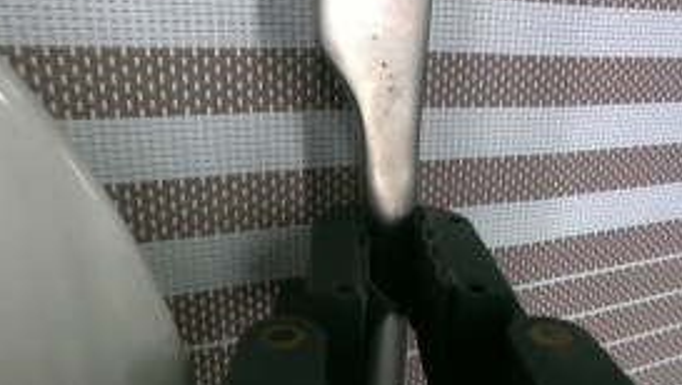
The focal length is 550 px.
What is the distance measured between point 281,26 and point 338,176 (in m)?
0.030

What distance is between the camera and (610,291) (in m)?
0.154

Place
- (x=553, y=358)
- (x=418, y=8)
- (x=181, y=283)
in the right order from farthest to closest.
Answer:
(x=181, y=283) > (x=418, y=8) > (x=553, y=358)

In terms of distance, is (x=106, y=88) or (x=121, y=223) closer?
(x=121, y=223)

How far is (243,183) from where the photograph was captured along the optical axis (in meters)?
0.102

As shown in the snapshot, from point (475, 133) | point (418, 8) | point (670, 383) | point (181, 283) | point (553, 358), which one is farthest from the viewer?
point (670, 383)

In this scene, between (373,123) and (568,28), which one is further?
(568,28)

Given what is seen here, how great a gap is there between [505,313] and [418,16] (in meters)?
0.044

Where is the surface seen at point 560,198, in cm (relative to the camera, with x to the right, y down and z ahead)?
(5.5, 0.2, 13.7)

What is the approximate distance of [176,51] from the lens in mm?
91

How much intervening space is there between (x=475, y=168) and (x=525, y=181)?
0.62 inches

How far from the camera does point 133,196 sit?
9.4 cm

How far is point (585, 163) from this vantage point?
0.451ft

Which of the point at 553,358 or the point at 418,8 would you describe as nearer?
the point at 553,358

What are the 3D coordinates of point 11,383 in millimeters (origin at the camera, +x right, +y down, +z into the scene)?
(-41, 24, 66)

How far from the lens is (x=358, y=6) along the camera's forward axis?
0.079 metres

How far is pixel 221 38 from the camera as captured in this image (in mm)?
94

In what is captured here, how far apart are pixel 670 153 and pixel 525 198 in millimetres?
51

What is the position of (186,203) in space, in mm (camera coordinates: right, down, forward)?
(-28, 2, 98)

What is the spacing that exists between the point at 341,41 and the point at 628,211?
0.355 ft

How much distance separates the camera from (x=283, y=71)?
0.328ft

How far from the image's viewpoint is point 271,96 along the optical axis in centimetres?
10.0
